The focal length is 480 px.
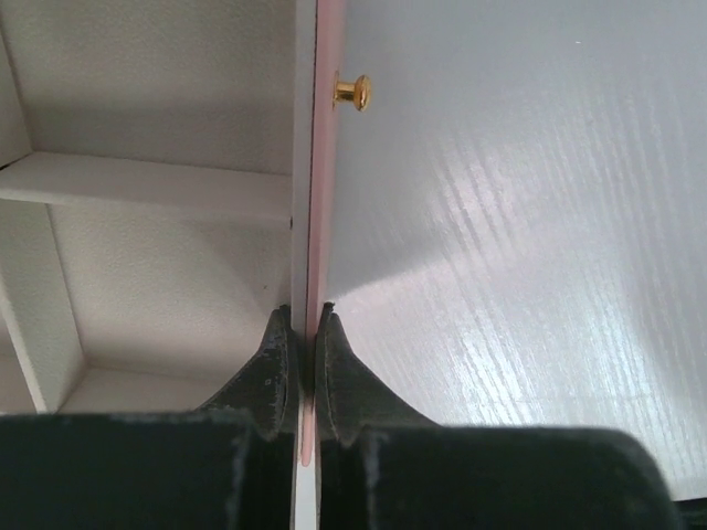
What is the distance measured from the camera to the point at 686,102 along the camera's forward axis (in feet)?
0.403

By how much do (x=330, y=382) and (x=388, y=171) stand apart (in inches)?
2.72

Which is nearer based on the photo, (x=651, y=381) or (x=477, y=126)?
(x=477, y=126)

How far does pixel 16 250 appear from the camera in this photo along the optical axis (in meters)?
0.124

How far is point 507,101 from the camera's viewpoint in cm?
12.5

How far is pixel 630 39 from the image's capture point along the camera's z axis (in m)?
0.116

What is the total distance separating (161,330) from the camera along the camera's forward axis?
15.4cm

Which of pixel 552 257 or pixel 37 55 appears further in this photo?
pixel 552 257

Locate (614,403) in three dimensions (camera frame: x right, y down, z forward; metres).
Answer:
(0.093, 0.050, 0.177)

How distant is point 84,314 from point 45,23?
88mm

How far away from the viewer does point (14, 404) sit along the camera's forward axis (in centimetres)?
14.8

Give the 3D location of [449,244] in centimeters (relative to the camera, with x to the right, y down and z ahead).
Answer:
(2.9, -0.6, 14.8)

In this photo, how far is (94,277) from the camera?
0.145 metres

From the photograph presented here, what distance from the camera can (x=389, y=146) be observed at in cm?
13.3

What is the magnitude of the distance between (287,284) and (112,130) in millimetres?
65

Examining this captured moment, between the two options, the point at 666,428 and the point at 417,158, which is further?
the point at 666,428

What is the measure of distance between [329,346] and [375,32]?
0.253ft
